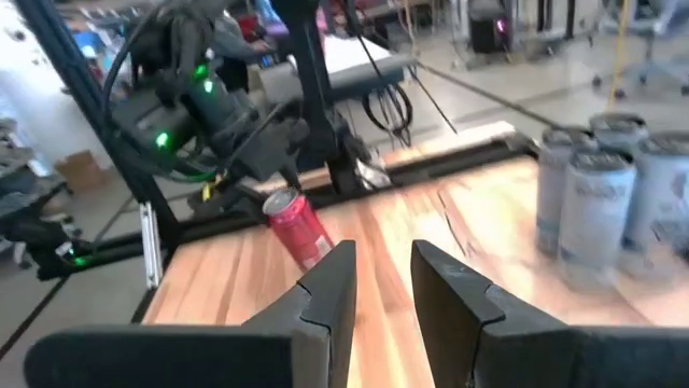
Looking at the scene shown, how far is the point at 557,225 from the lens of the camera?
0.426 metres

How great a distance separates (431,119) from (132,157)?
3034 mm

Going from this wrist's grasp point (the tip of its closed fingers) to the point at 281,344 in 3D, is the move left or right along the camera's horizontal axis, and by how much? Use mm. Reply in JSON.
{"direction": "left", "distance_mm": 17}

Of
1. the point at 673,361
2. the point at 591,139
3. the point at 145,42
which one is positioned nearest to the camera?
the point at 673,361

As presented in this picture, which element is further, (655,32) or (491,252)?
(655,32)

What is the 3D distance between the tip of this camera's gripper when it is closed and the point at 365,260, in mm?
443

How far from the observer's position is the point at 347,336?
3.31 inches

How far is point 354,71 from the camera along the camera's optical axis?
1.070m

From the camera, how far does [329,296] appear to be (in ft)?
0.227

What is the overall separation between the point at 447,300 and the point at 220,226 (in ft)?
2.292

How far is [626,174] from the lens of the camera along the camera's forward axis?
327 mm

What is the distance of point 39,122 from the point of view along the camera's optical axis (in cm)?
357.8

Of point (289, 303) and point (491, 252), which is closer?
point (289, 303)

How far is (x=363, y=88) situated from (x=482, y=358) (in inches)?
42.31

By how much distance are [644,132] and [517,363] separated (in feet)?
1.485

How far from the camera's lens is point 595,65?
11.522ft

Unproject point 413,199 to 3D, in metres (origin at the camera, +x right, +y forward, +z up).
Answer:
(0.120, 0.662, -0.009)

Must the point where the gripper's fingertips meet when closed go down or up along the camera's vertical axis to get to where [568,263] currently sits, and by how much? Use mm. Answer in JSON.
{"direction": "down", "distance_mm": 61}

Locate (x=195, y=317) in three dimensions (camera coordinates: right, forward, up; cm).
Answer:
(-23.0, 51.8, -18.2)

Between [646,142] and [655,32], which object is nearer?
[646,142]

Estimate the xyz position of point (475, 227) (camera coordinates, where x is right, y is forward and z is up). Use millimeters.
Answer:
(197, 552, -52)

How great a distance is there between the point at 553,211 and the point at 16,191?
3.035ft

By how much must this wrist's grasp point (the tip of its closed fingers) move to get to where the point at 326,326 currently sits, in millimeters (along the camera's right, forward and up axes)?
(-14, -50, -3)

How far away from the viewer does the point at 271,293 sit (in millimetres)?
526

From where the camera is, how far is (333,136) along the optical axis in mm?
622

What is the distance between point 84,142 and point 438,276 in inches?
190.59

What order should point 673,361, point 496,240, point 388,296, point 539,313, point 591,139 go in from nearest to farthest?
point 673,361
point 539,313
point 591,139
point 388,296
point 496,240
